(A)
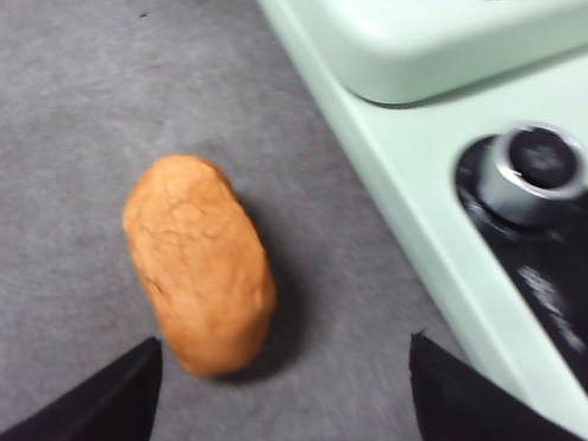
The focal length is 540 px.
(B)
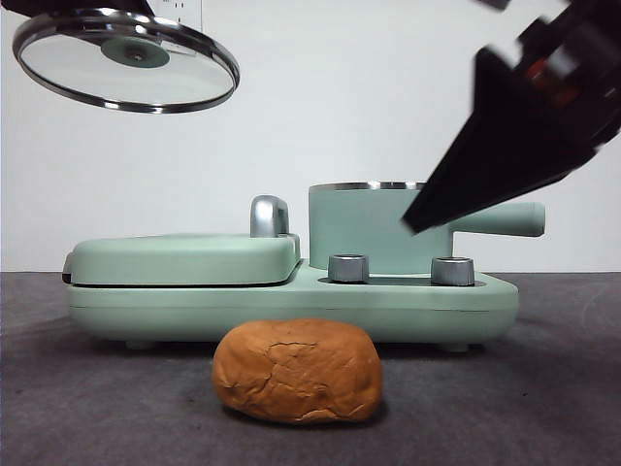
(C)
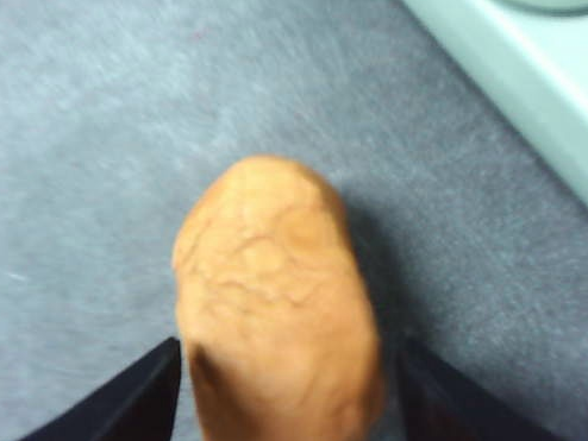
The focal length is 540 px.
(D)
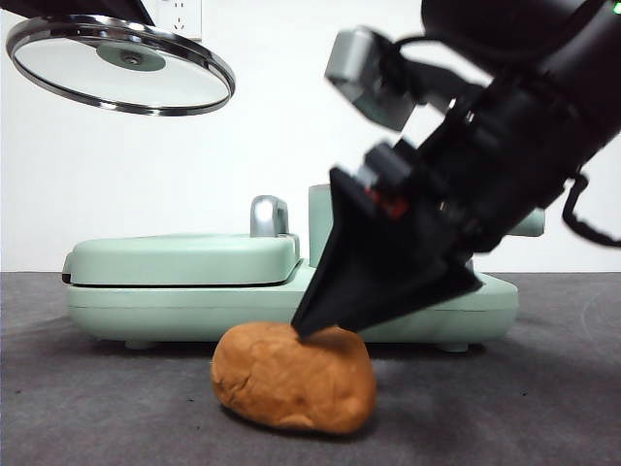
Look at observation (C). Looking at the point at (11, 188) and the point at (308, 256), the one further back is the point at (11, 188).
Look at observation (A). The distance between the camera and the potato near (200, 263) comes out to 198 mm.
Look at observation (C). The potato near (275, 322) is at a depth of 107 mm.
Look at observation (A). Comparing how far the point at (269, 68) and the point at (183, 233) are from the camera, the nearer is the point at (183, 233).
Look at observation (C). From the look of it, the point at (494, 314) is 162 mm from the camera.
